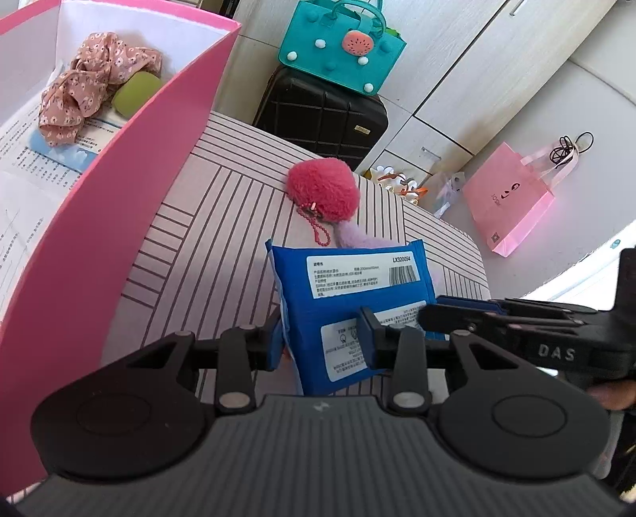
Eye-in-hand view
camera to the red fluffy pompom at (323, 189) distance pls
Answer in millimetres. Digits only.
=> 235
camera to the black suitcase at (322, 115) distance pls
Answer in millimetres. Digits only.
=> 752
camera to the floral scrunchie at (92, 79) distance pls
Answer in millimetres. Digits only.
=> 130
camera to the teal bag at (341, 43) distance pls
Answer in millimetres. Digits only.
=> 622
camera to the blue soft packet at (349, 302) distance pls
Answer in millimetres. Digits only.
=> 153
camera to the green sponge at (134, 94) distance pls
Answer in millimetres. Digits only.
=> 170
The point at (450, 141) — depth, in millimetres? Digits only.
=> 1039
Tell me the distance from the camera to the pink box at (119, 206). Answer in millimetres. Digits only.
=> 104
